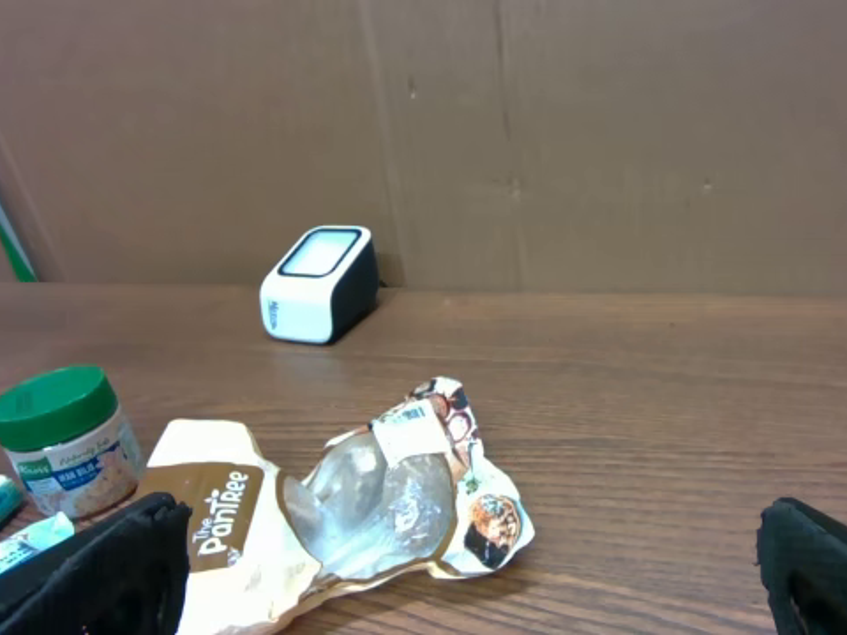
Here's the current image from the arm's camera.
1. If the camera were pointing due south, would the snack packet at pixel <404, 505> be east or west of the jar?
west
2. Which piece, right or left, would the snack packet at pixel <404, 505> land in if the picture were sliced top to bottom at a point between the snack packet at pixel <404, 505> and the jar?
right
